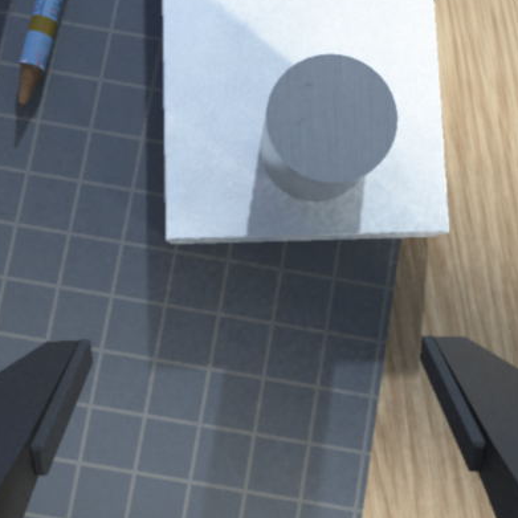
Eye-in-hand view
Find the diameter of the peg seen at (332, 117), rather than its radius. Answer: 3.5 cm
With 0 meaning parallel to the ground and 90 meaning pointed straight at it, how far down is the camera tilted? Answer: 87 deg
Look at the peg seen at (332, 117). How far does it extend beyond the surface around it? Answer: 3.7 cm
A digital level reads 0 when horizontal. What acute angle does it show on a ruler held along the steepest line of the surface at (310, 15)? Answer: 0 deg
